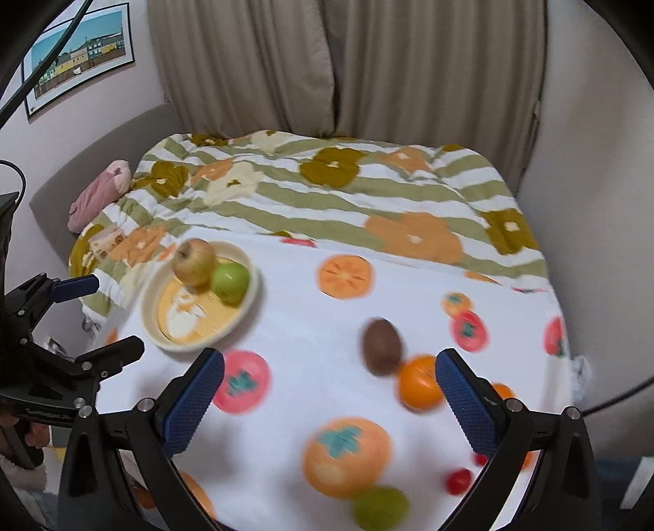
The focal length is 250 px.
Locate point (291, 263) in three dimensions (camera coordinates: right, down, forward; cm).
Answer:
(-5.6, -2.4, 38.2)

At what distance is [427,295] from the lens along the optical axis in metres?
0.335

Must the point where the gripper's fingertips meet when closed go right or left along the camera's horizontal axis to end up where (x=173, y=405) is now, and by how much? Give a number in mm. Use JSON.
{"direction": "left", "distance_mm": 52}

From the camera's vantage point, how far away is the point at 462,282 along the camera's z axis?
345 mm

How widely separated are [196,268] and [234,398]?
18.0cm

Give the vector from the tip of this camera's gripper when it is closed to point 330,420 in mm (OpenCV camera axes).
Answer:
(2, 114, 109)

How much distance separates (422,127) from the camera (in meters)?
1.023

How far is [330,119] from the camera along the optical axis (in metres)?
0.995

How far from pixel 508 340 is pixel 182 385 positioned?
36.9cm

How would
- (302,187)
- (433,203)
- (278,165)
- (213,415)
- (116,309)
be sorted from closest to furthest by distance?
1. (213,415)
2. (116,309)
3. (433,203)
4. (302,187)
5. (278,165)

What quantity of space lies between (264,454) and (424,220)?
696 millimetres

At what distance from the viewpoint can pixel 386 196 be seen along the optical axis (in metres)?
0.754

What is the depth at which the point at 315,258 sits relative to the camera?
387 mm

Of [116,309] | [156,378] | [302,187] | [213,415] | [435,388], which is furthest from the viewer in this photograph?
[302,187]

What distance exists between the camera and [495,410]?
60mm

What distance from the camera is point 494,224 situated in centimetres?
68.3

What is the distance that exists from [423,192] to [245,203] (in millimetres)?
597

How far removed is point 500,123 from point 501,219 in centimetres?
65.1

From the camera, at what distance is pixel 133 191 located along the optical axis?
0.807 m

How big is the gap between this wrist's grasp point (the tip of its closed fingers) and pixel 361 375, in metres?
0.162

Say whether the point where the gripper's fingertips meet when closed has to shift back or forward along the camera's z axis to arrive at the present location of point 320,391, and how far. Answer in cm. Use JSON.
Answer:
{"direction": "forward", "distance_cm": 13.0}

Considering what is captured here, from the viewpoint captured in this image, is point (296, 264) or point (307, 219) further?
point (307, 219)

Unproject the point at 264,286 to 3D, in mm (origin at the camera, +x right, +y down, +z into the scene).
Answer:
(-92, 11, 355)

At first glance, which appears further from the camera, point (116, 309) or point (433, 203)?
point (433, 203)

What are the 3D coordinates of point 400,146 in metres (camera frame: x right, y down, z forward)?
(0.354, -0.647, 1.063)

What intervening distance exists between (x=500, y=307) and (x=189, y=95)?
1.769 m
